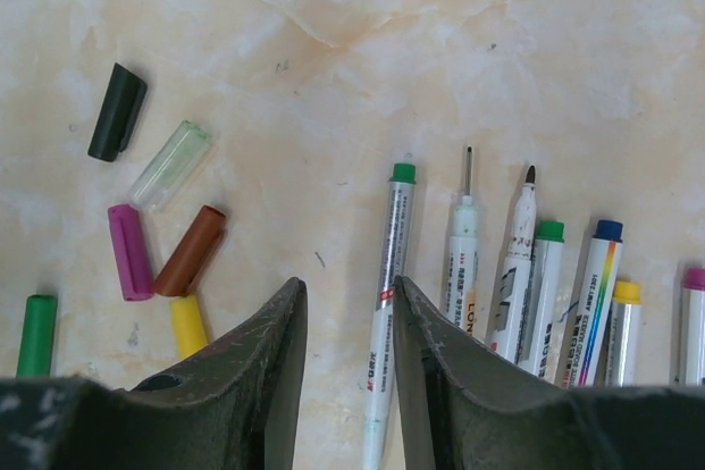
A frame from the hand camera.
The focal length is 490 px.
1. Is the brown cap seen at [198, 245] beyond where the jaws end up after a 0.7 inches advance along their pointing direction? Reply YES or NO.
YES
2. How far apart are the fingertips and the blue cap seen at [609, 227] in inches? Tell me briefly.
Around 4.0 inches, I'd say.
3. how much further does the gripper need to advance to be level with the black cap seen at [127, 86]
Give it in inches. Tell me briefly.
3.8 inches or so.
